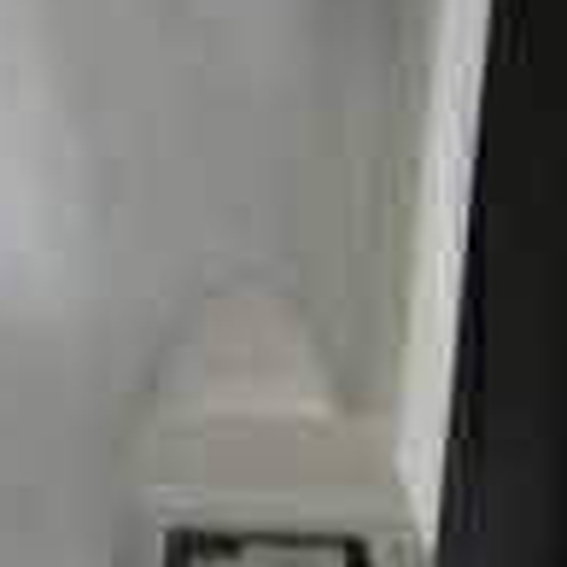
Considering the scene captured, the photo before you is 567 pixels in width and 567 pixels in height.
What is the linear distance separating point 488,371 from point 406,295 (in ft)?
0.108

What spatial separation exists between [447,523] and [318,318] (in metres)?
0.031

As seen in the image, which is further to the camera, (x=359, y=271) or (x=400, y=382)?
(x=359, y=271)

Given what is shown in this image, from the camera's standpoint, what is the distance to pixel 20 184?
0.478 ft

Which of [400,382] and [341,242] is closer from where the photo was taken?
[400,382]

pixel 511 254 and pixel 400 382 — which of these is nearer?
pixel 400 382

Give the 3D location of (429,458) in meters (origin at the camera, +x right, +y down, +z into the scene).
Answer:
(0.020, 0.013, 0.127)

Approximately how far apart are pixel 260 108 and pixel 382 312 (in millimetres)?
27

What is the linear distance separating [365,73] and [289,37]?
1.2 centimetres

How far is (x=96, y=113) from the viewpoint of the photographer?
5.71 inches

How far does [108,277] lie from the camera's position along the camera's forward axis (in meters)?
0.149

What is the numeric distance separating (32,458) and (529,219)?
0.280 ft

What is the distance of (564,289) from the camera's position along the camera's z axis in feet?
0.515

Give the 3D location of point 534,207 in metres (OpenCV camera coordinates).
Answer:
(0.041, -0.007, 0.154)

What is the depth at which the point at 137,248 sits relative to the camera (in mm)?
149

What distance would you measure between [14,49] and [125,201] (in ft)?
0.072

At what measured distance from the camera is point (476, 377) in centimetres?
15.7

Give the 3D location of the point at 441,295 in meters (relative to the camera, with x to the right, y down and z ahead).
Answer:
(0.021, 0.001, 0.124)

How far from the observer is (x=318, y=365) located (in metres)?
0.151

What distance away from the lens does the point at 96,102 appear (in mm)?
145

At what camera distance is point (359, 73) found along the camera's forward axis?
5.78 inches
